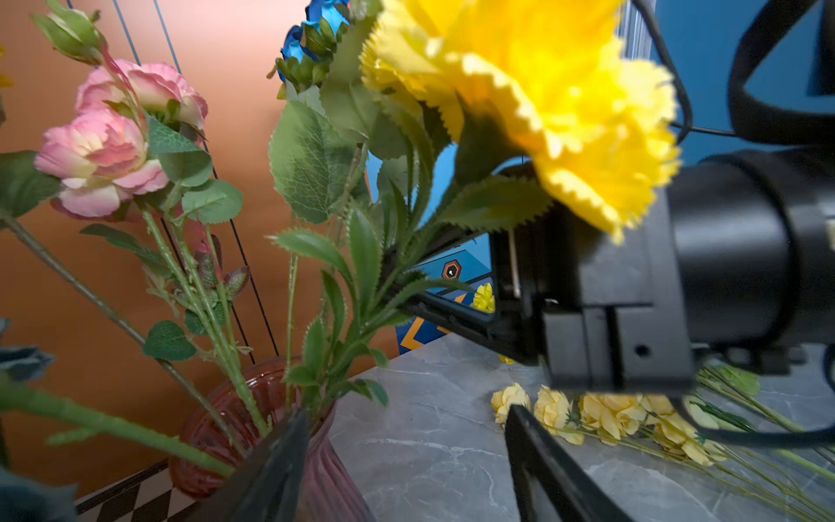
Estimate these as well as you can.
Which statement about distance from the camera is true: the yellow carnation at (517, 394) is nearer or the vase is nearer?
the vase is nearer
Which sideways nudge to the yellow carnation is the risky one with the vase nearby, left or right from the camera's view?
left
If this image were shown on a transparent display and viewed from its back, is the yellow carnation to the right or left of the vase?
left
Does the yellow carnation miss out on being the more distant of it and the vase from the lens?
no
